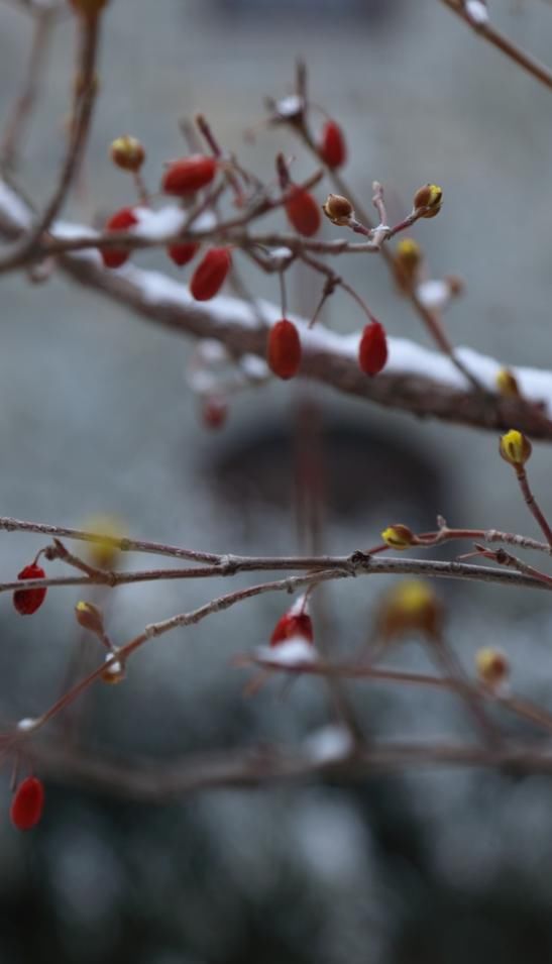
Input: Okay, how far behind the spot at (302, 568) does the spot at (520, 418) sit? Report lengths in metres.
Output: Close to 0.111 m.
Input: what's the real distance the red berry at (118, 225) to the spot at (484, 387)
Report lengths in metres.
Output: Just about 0.103 m.
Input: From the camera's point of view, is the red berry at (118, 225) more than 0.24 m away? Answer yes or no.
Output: Yes.
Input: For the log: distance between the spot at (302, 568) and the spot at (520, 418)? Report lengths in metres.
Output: About 0.129 m.
